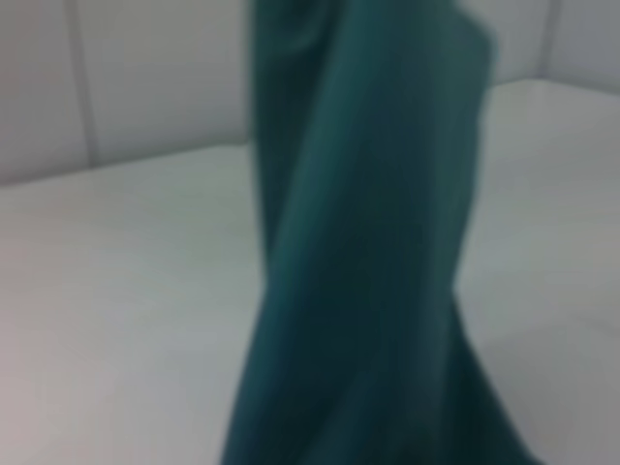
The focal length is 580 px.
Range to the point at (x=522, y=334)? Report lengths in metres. Approximately 0.367 m.
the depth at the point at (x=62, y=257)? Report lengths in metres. Approximately 0.486 m.
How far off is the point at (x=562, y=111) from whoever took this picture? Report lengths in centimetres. Approximately 88.1 cm.
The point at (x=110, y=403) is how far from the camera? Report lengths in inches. Approximately 12.7 in.
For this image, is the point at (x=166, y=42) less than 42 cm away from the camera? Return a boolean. False
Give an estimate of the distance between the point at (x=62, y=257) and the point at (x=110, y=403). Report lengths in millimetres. Approximately 204 mm.
